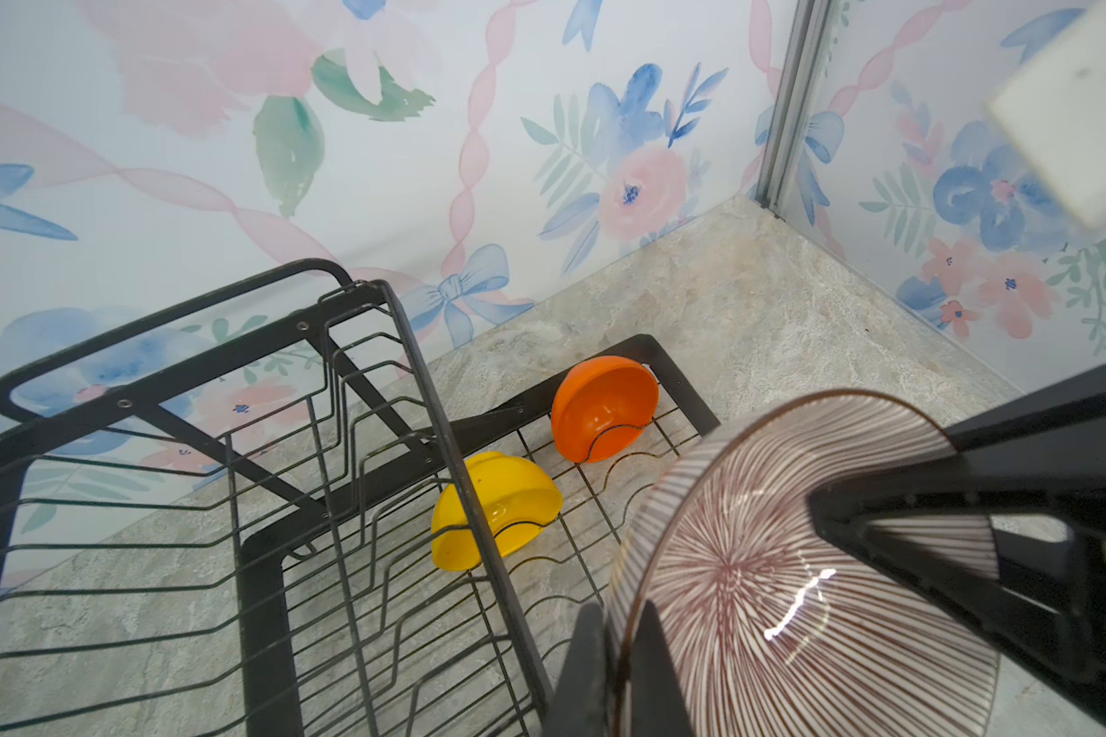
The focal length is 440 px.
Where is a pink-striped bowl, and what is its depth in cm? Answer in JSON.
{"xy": [820, 664], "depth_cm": 13.2}
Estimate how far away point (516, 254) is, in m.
0.536
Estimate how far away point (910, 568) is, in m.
0.128
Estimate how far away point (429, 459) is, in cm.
42.1
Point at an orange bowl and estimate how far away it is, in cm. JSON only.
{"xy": [609, 391], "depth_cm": 43.2}
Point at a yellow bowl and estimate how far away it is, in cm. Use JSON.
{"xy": [530, 490], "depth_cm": 35.0}
